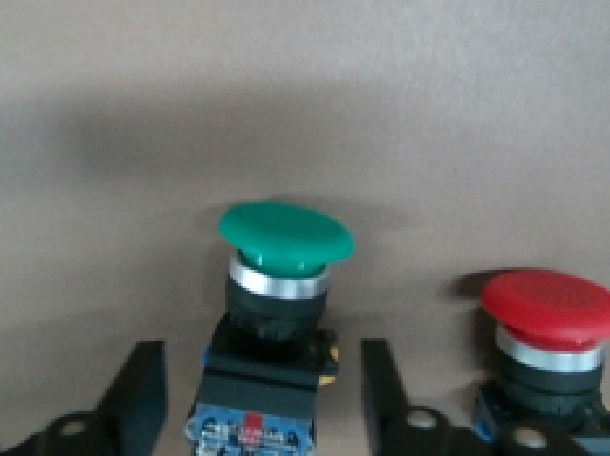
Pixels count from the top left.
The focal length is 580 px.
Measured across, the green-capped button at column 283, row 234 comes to 3.7 cm.
